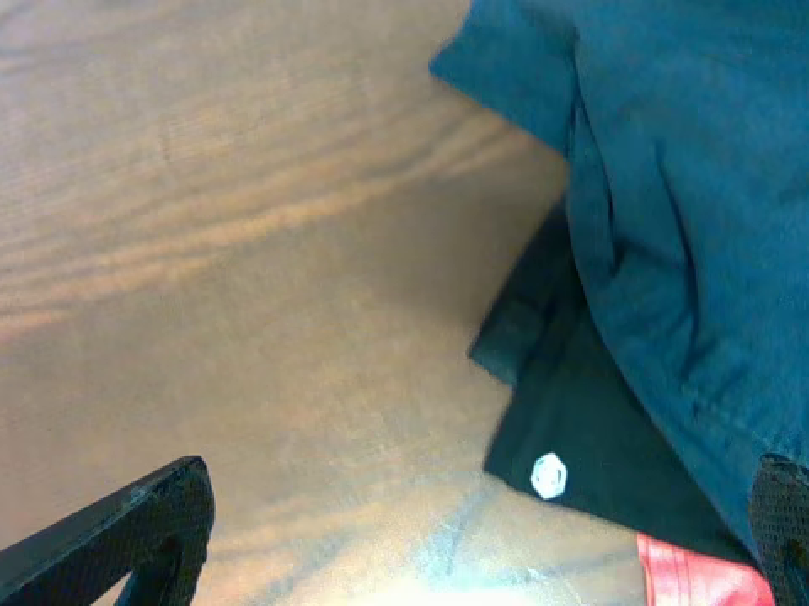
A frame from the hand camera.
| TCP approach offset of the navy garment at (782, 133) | 22.3 cm. |
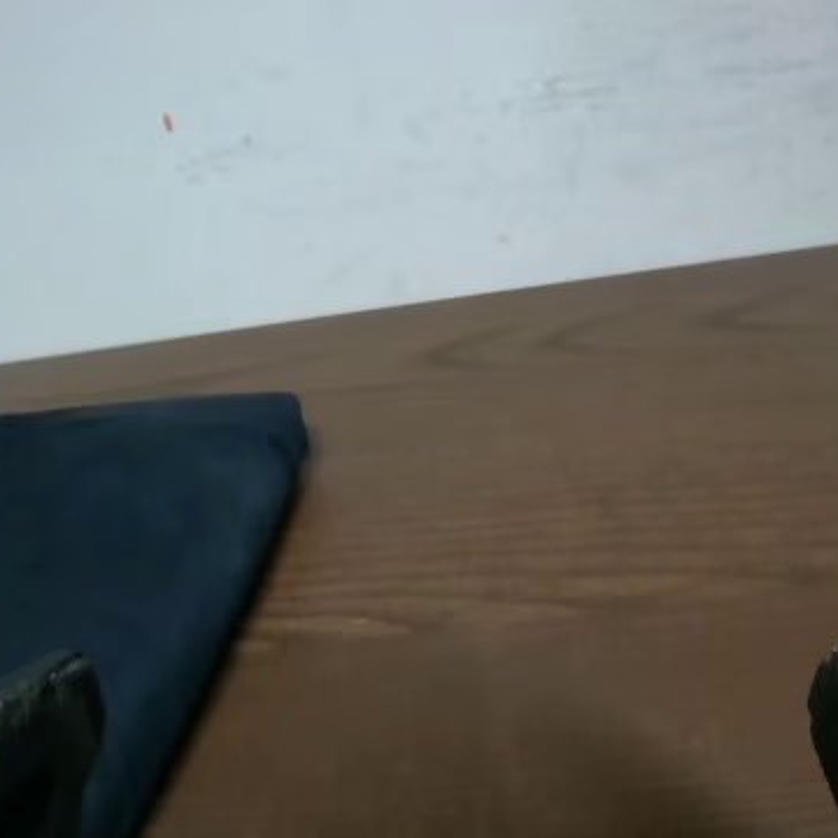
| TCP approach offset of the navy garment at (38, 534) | 22.2 cm. |
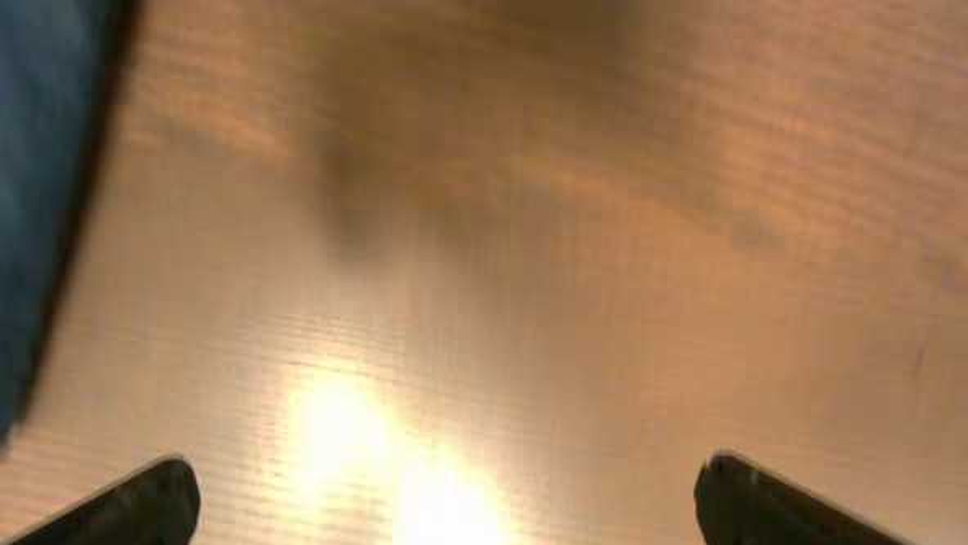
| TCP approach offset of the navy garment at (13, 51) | 9.7 cm. |
